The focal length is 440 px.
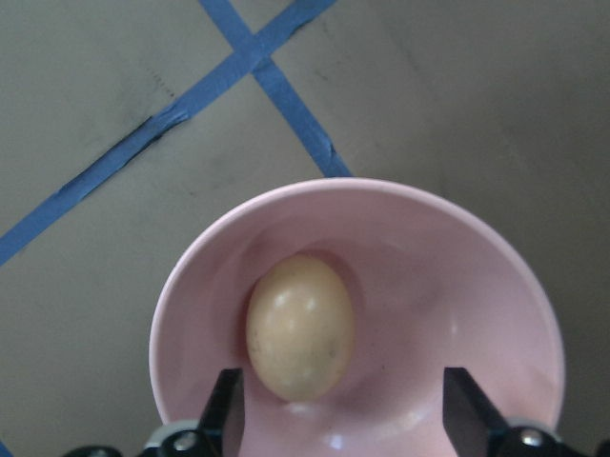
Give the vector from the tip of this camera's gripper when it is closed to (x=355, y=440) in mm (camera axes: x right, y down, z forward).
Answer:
(8, 32, 26)

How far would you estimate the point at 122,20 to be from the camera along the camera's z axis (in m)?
0.183

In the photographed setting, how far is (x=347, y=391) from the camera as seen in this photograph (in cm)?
19.8

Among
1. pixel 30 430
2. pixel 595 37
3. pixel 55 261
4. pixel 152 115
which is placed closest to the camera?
pixel 595 37

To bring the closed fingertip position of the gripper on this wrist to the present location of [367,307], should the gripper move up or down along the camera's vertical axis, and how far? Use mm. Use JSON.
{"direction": "up", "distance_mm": 24}

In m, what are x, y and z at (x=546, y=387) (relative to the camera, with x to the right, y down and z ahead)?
(0.076, 0.051, 0.140)

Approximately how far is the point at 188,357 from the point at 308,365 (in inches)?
1.78

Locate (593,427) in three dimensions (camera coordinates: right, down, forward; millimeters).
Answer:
(127, 90, 196)

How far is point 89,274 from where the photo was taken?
0.211 m

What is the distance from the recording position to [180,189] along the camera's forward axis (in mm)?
196

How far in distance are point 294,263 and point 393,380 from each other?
70 millimetres

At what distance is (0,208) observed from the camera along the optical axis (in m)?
0.209

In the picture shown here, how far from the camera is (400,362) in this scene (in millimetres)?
193

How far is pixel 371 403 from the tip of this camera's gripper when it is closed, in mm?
42

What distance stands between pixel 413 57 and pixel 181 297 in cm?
12.6

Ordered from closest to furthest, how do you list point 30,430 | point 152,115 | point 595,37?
point 595,37
point 152,115
point 30,430

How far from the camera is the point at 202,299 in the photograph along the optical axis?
0.166 metres

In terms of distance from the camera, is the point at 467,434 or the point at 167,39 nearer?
the point at 467,434

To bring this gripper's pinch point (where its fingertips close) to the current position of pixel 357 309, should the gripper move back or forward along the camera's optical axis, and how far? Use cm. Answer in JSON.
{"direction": "forward", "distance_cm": 3.4}

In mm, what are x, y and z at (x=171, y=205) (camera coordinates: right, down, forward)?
(-62, -10, 198)

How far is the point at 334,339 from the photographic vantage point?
0.166 metres

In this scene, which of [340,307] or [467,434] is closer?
[467,434]

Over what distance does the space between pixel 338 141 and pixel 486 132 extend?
5.9 cm

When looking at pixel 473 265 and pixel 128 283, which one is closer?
pixel 473 265

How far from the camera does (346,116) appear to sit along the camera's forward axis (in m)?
0.180

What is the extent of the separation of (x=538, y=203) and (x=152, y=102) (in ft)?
0.546

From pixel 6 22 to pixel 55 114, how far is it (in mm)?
43
